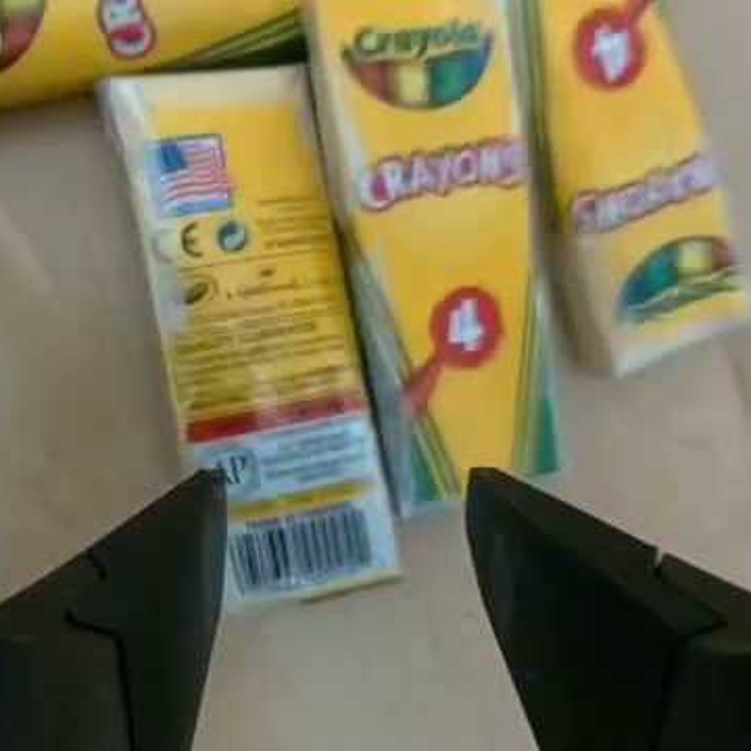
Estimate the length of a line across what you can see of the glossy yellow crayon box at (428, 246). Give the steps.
Real size ~ 3.5 cm
Edge pixels: (346, 260), (529, 231)
Apparent size = sqrt((529 - 346)**2 + (260 - 231)**2) = 185 px
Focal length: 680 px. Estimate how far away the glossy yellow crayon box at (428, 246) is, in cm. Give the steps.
Depth = focal length * real size / apparent size = 680 * 3.5 / 185 = 12.9 cm
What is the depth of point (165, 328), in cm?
11.6
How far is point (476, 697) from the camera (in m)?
0.14
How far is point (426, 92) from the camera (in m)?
0.12
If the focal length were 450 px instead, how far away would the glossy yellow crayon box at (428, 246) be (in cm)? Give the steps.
Depth = focal length * real size / apparent size = 450 * 3.5 / 185 = 8.5 cm
